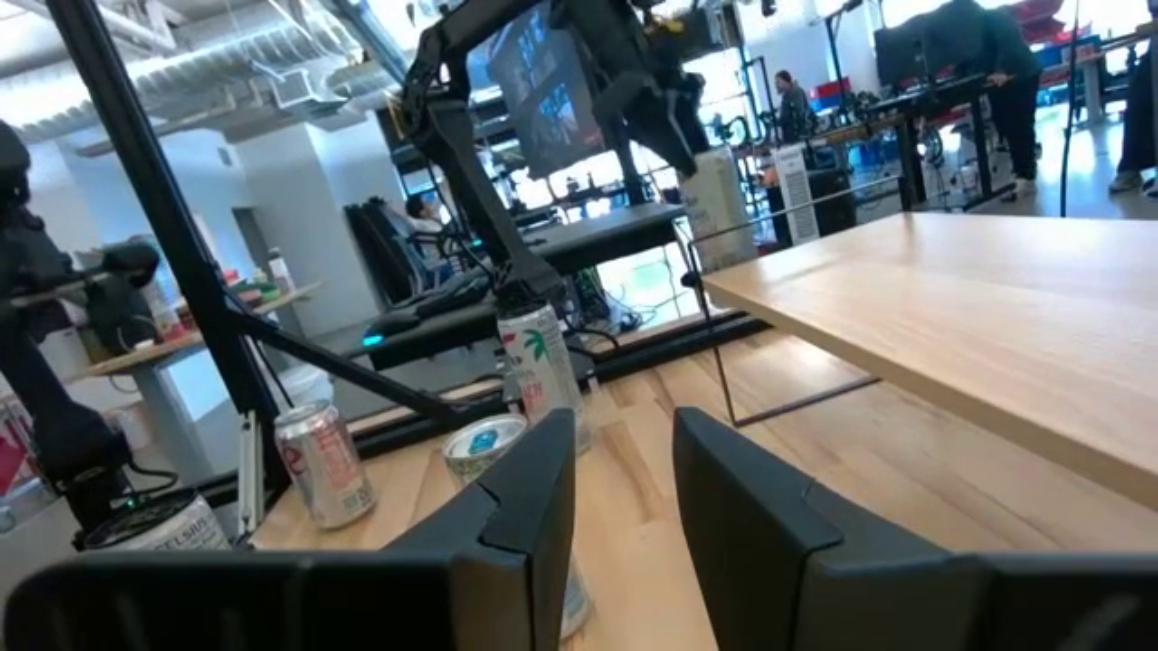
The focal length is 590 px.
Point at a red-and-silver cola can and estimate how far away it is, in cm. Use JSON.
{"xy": [315, 443], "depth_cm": 56.0}
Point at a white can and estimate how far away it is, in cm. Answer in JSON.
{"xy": [713, 199], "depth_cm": 55.6}
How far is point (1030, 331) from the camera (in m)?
0.245
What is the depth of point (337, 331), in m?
4.949
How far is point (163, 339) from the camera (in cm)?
209.3
